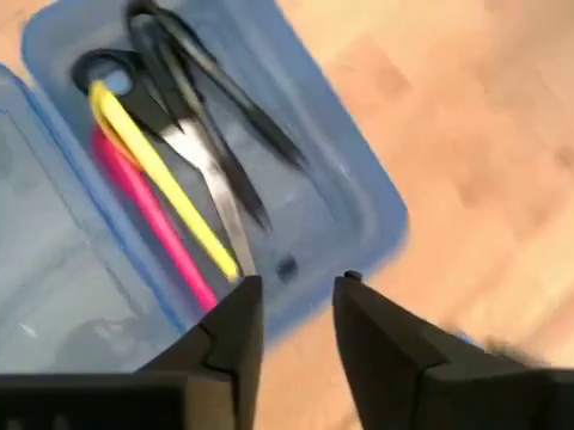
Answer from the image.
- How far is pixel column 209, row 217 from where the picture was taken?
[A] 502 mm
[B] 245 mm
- B
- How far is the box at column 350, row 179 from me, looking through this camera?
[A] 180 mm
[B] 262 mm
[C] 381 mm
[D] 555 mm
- B
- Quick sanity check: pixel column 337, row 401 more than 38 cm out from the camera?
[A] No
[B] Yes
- A
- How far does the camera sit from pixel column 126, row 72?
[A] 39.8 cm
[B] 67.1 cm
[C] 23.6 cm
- C
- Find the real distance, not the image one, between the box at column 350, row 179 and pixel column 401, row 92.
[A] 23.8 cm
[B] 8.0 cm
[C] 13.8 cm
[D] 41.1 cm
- B
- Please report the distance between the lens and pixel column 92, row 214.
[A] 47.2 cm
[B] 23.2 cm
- B
